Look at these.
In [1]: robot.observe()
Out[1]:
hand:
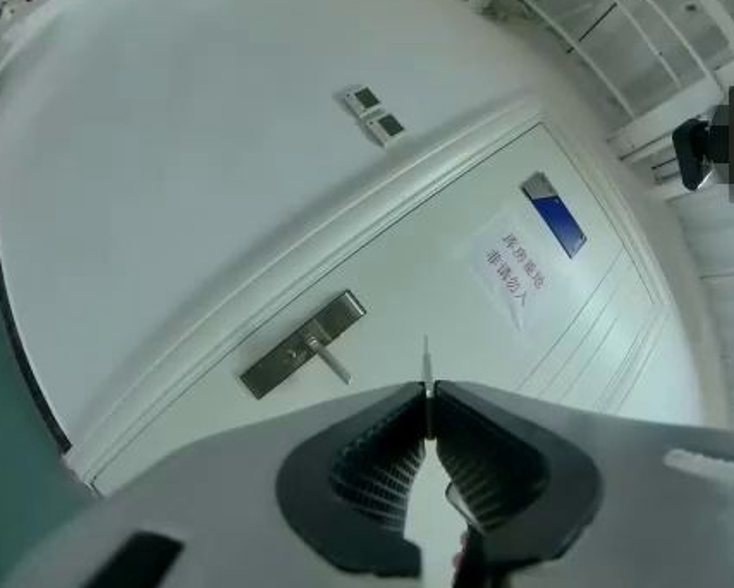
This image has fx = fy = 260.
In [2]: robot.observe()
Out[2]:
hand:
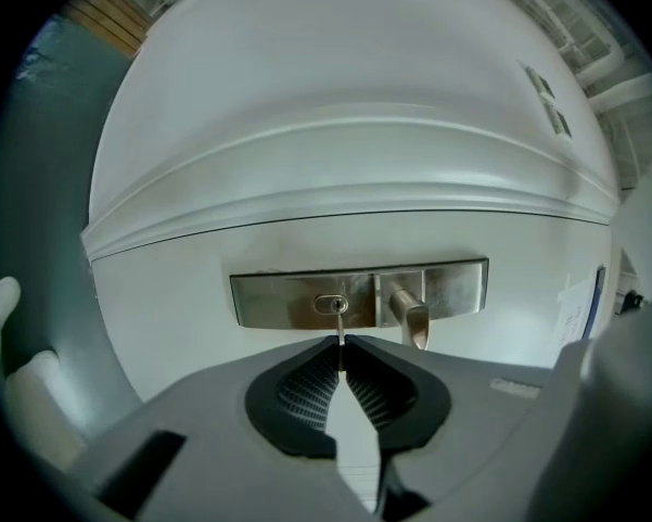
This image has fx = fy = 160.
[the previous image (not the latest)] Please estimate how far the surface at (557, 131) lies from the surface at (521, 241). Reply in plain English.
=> Roughly 47.5 cm.
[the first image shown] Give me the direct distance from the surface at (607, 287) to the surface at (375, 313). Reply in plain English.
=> Somewhere around 80.1 cm.
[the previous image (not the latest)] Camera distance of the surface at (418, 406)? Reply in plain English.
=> 9.9 cm from the camera.
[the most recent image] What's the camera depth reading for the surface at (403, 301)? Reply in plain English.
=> About 14.1 cm from the camera.
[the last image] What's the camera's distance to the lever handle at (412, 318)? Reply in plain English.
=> Depth: 11.6 cm.
